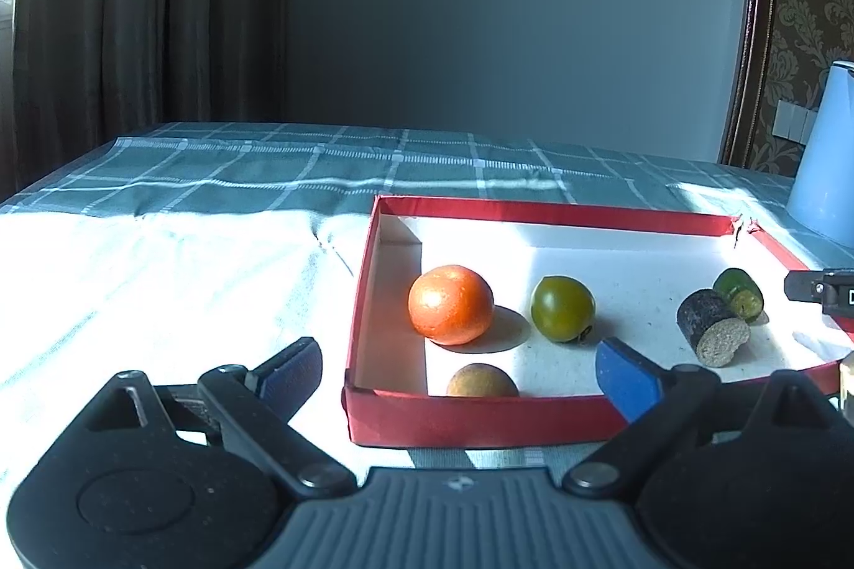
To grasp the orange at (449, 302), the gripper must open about 4.2 cm.
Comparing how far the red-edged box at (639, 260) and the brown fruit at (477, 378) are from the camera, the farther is the red-edged box.
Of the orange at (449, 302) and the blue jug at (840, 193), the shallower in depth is the orange.
